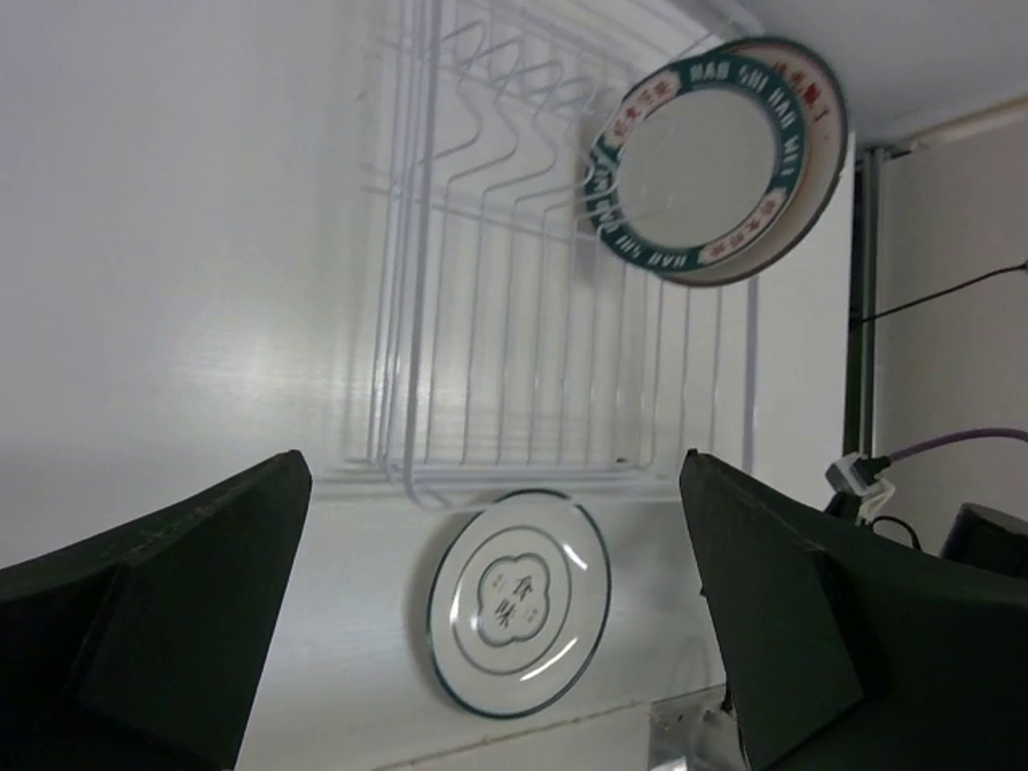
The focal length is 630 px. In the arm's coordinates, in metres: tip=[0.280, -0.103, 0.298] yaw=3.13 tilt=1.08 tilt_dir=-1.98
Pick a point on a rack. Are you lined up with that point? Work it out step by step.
Rack: pixel (540, 362)
Going straight down, the gripper lands at: (224, 450)
Gap right in the picture ≈ 0.243 m
Gap up in the picture ≈ 0.070 m
Picture right, in the arm's axes = (cos(yaw), sin(yaw)) = (cos(3.13), sin(3.13)) = (-1.000, 0.012)
Picture up, in the arm's axes = (-sin(yaw), cos(yaw)) = (-0.012, -1.000)
Move = gap right × picture right + gap up × picture up = 0.243 × (-1.000, 0.012) + 0.070 × (-0.012, -1.000) = (-0.244, -0.067) m
Target = tip + move = (0.280, -0.103) + (-0.244, -0.067) = (0.036, -0.170) m
Distance to move = √((-0.244)² + (-0.067)²) = 0.253 m
Lined up (within 0.02 m)? 0.253 ≥ 0.02, so no
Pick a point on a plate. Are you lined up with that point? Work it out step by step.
Plate: pixel (519, 601)
Going straight down, the gripper lands at: (224, 450)
Gap right in the picture ≈ 0.224 m
Gap up in the picture ≈ -0.126 m
Picture right, in the arm's axes = (cos(yaw), sin(yaw)) = (cos(3.13), sin(3.13)) = (-1.000, 0.012)
Picture up, in the arm's axes = (-sin(yaw), cos(yaw)) = (-0.012, -1.000)
Move = gap right × picture right + gap up × picture up = 0.224 × (-1.000, 0.012) + (-0.126) × (-0.012, -1.000) = (-0.222, 0.129) m
Target = tip + move = (0.280, -0.103) + (-0.222, 0.129) = (0.058, 0.026) m
Distance to move = √((-0.222)² + 0.129²) = 0.257 m
Lined up (within 0.02 m)? 0.257 ≥ 0.02, so no
